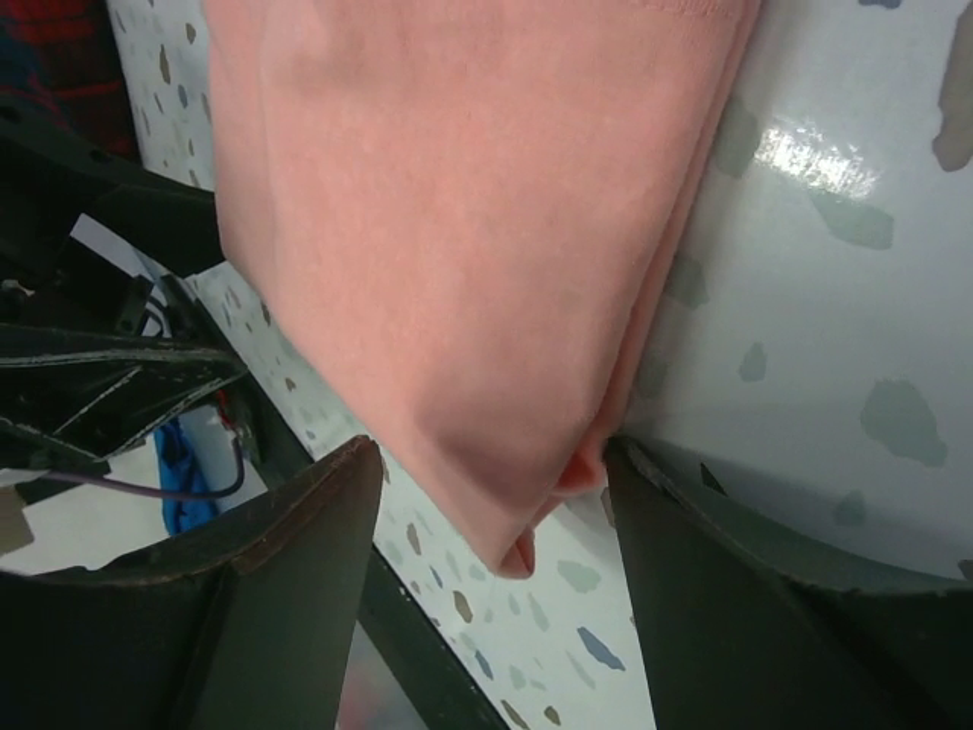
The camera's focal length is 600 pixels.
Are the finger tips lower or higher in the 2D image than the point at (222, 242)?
Lower
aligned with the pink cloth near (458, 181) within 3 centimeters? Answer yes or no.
No
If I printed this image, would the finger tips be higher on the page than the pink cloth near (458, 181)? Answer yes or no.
No
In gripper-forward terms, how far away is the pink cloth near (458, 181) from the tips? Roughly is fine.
4 centimeters
